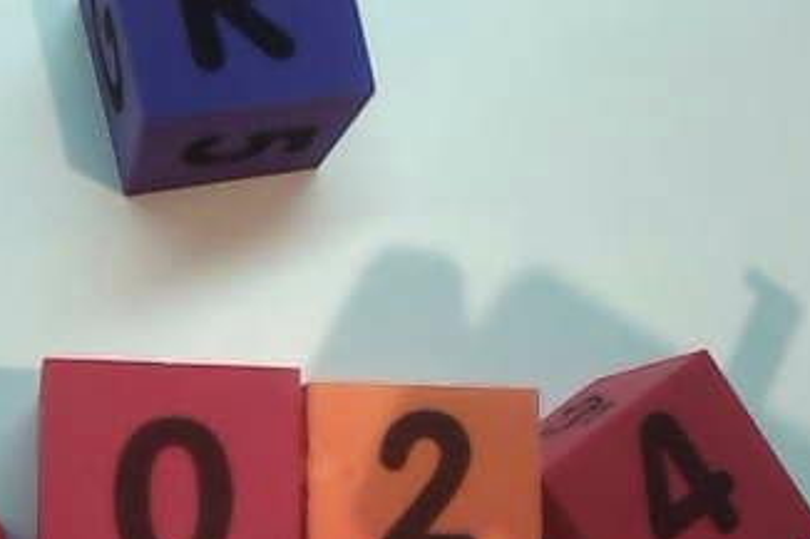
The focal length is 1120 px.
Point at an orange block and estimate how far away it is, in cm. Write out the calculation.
Pixel: (423, 475)
Edges: (309, 505), (537, 505)
Apparent span = 537 − 309 = 228 px
Real span ≈ 4.9 cm
Depth = focal length × real span ÷ apparent span = 1120 × 4.9 ÷ 228 = 24.1 cm
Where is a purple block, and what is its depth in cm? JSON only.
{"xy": [219, 11], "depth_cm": 23.0}
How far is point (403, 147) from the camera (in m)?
0.293
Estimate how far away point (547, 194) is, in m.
0.302
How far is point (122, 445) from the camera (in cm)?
21.6
